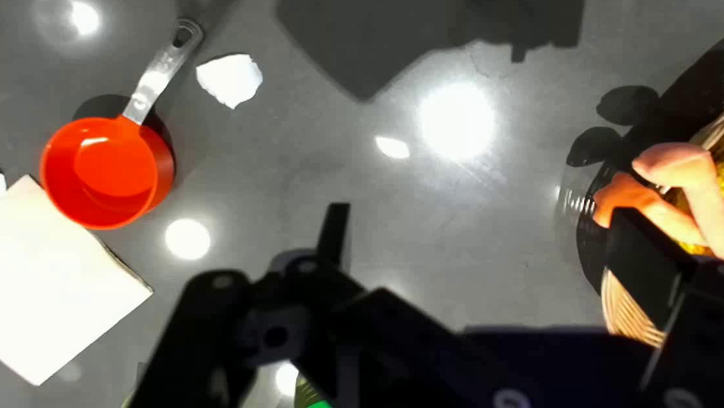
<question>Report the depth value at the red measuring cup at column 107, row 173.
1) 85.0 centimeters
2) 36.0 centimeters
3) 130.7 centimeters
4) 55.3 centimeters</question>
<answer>2</answer>
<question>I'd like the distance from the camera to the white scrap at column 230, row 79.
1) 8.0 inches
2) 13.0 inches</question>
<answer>2</answer>
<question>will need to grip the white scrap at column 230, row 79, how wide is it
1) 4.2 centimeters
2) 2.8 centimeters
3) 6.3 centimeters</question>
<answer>1</answer>
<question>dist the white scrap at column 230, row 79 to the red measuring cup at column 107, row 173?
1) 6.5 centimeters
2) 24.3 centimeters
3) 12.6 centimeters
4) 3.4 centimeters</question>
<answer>3</answer>
